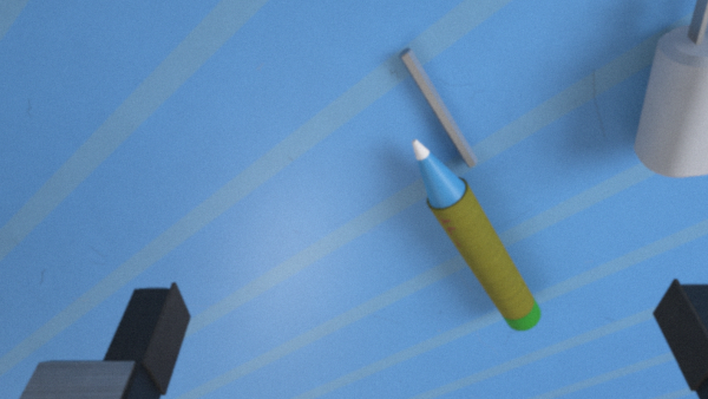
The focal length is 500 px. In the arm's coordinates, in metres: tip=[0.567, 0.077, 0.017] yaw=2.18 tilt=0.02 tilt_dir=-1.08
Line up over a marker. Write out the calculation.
Marker: pixel (477, 241)
Spot straight below the gripper: (410, 83)
Offset right in the image: about 0.031 m
Offset up in the image: about -0.061 m
Image right, in the arm's axes = (cos(yaw), sin(yaw)) = (cos(2.18), sin(2.18)) = (-0.572, 0.820)
Image up, in the arm's axes = (-sin(yaw), cos(yaw)) = (-0.820, -0.572)
Move = offset right * image right + offset up * image up = 0.031 * (-0.572, 0.820) + (-0.061) * (-0.820, -0.572) = (0.032, 0.060) m
Target = tip + move = (0.567, 0.077) + (0.032, 0.060) = (0.599, 0.137) m
Distance to move = sqrt(0.032^2 + 0.060^2) = 0.068 m
Lined up already (within 0.02 m)? 0.068 >= 0.02, so no
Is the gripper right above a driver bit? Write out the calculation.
Driver bit: pixel (437, 106)
Spot straight below the gripper: (410, 83)
Offset right in the image: about 0.010 m
Offset up in the image: about -0.006 m
Image right, in the arm's axes = (cos(yaw), sin(yaw)) = (cos(2.18), sin(2.18)) = (-0.572, 0.820)
Image up, in the arm's axes = (-sin(yaw), cos(yaw)) = (-0.820, -0.572)
Move = offset right * image right + offset up * image up = 0.010 * (-0.572, 0.820) + (-0.006) * (-0.820, -0.572) = (-0.001, 0.012) m
Target = tip + move = (0.567, 0.077) + (-0.001, 0.012) = (0.566, 0.089) m
Distance to move = sqrt((-0.001)^2 + 0.012^2) = 0.012 m
Lined up (within 0.02 m)? 0.012 < 0.02, so yes
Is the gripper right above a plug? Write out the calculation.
Plug: pixel (700, 90)
Spot straight below the gripper: (410, 83)
Offset right in the image: about 0.087 m
Offset up in the image: about 0.013 m
Image right, in the arm's axes = (cos(yaw), sin(yaw)) = (cos(2.18), sin(2.18)) = (-0.572, 0.820)
Image up, in the arm's axes = (-sin(yaw), cos(yaw)) = (-0.820, -0.572)
Move = offset right * image right + offset up * image up = 0.087 * (-0.572, 0.820) + 0.013 * (-0.820, -0.572) = (-0.060, 0.064) m
Target = tip + move = (0.567, 0.077) + (-0.060, 0.064) = (0.507, 0.141) m
Distance to move = sqrt((-0.060)^2 + 0.064^2) = 0.088 m
Lined up (within 0.02 m)? 0.088 >= 0.02, so no
